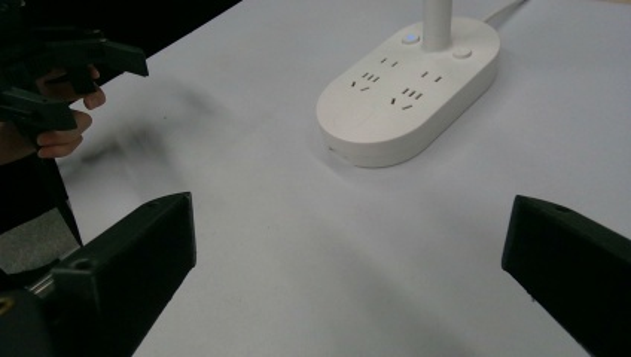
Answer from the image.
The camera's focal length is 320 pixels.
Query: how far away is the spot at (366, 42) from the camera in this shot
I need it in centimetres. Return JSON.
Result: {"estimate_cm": 36.8}
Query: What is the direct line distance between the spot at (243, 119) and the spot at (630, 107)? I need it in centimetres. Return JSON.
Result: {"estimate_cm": 32.0}
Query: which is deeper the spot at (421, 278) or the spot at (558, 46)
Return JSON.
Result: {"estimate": "spot at (558, 46)"}
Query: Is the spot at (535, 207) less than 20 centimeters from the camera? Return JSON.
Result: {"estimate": true}
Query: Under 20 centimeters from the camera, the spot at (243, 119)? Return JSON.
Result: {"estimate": false}
